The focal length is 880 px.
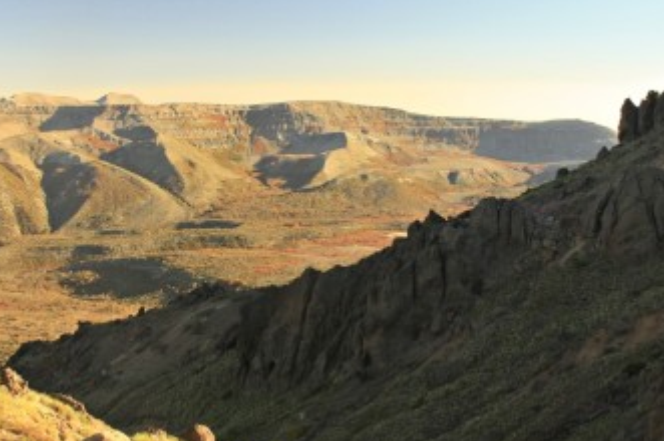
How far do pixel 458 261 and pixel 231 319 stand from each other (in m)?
19.2

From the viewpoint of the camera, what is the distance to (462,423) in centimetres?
3099

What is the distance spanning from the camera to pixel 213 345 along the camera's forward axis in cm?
5339

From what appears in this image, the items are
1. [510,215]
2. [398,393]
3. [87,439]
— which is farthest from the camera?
[510,215]

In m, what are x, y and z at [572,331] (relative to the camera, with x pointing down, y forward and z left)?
(4.24, 33.52, -9.12)

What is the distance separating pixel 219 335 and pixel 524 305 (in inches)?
889

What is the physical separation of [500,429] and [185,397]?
77.8 feet

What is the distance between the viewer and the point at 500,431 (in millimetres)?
28914

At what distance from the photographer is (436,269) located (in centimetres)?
4314

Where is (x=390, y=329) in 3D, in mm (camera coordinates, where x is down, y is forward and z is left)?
(5230, 41978, -2771)

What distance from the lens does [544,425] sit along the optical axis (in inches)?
1112

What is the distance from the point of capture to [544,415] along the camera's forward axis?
28.7 meters

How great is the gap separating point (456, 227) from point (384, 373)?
31.9ft

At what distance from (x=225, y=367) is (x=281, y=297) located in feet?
16.8

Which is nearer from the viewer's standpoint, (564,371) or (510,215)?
(564,371)

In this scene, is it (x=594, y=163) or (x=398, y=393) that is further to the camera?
(x=594, y=163)

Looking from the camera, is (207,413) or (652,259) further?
(207,413)

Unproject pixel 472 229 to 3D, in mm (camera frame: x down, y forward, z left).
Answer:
(492, 44572, -7019)

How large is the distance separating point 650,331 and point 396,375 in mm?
11732

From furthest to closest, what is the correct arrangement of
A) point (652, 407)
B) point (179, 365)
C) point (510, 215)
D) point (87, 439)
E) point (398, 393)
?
point (179, 365), point (510, 215), point (398, 393), point (652, 407), point (87, 439)

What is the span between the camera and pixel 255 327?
49.1 m

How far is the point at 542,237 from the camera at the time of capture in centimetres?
4191

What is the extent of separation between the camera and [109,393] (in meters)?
53.4
